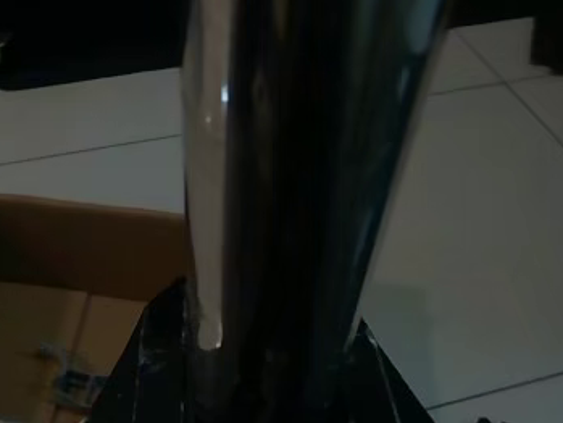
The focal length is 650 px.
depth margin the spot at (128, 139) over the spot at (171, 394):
34.2 inches.
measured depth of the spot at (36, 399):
25.3 inches.
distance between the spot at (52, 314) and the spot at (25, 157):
11.2 inches.
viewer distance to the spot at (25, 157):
35.0 inches.
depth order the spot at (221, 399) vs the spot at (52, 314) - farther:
The spot at (52, 314).
